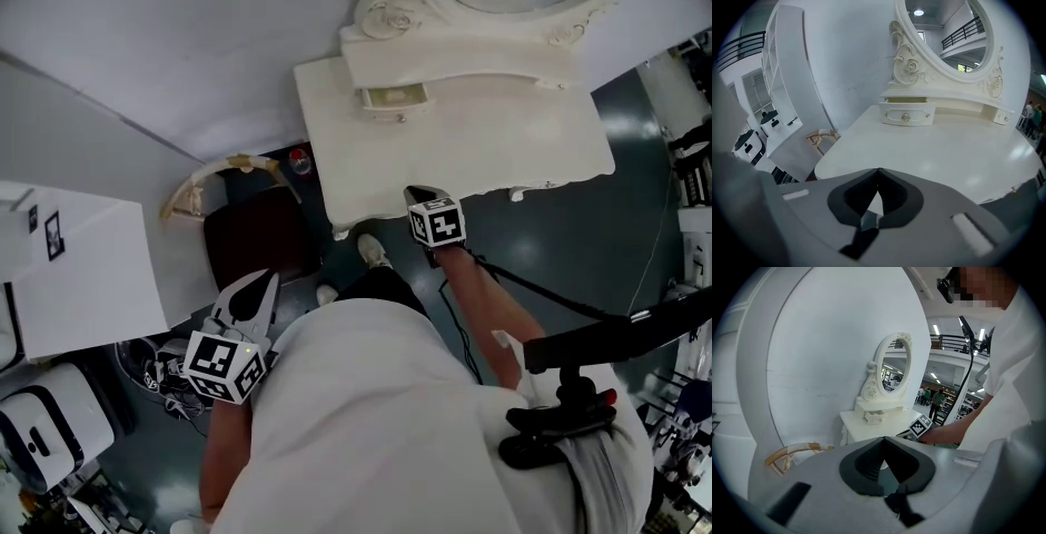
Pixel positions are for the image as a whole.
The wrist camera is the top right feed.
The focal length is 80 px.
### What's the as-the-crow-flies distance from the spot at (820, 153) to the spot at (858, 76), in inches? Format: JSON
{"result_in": 28.8}

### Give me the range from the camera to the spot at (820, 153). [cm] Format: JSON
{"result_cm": 63.8}

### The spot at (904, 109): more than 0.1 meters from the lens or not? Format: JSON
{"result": true}

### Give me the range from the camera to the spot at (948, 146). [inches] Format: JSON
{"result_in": 6.5}

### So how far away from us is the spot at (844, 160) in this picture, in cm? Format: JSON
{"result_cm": 18.4}

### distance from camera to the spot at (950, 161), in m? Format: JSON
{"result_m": 0.133}

